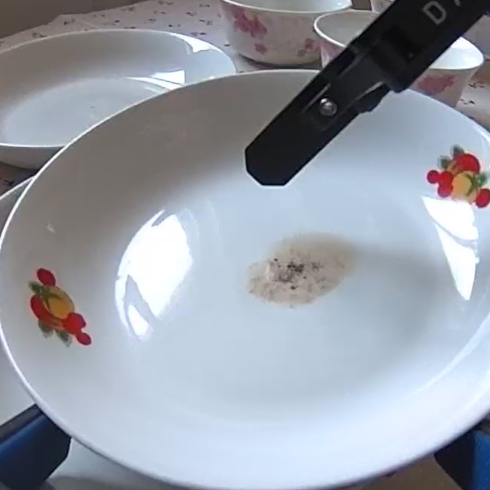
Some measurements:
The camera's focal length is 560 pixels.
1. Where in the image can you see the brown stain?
(275, 291)
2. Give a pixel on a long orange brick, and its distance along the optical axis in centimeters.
not visible
